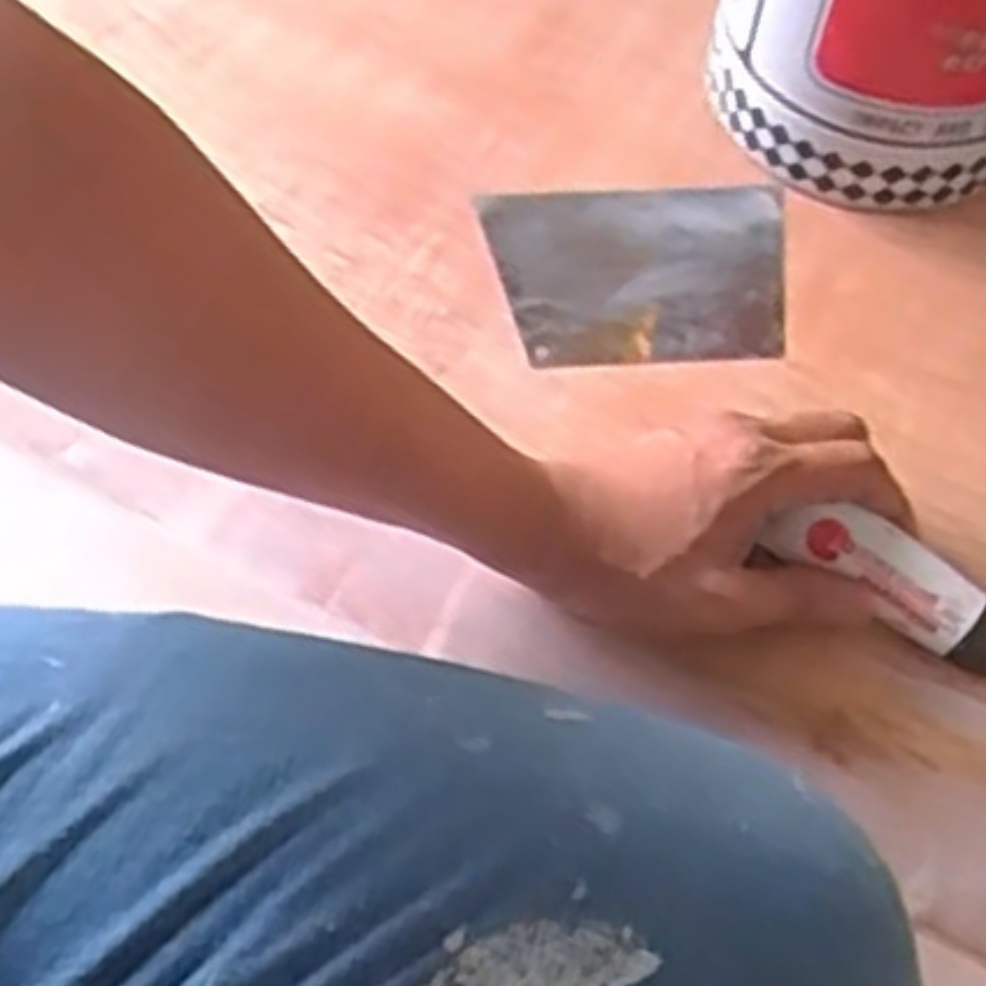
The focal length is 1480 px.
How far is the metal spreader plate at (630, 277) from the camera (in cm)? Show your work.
Edges: (499, 283), (783, 271)
Real size ≈ 12.9 cm
Size in the image = √((783 − 499)² + (283 − 271)²) = 284 px
Depth = focal length × real size ÷ size in the image = 1480 × 12.9 ÷ 284 = 67.2 cm
